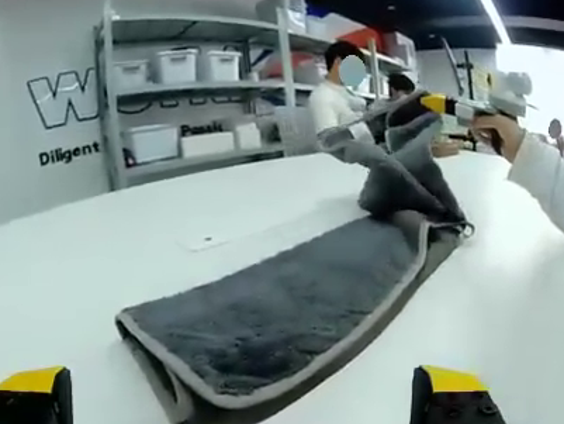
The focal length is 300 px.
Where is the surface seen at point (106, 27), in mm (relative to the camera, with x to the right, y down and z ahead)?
(-1083, -1263, 1433)

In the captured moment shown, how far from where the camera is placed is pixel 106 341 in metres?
0.18

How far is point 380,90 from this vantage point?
354.1 cm

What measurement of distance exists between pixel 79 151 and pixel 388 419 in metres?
2.60

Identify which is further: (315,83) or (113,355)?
(315,83)

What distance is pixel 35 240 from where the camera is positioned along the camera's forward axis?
42.0cm

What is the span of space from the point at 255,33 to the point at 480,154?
7.136ft

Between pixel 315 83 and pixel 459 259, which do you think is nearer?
pixel 459 259

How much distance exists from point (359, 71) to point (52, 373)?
189.3 cm

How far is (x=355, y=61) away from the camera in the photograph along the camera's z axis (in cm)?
158.8

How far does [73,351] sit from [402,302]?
26.3 centimetres

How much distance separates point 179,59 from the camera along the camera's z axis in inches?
71.90

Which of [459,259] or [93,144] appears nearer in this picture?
[459,259]

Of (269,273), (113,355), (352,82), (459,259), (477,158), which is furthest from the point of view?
(352,82)

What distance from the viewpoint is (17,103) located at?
1533mm

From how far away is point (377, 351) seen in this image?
0.568 feet

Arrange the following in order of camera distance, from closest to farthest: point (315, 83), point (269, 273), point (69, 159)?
point (269, 273)
point (69, 159)
point (315, 83)

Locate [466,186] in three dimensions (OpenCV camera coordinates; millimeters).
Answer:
(473, -74, 655)

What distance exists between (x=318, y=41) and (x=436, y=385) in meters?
3.36

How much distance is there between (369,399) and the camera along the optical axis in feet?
0.45

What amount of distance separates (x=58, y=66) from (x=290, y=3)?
220.9cm

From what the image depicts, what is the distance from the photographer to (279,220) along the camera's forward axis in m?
0.44

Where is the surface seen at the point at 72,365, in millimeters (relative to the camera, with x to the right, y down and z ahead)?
(-145, 106, 150)
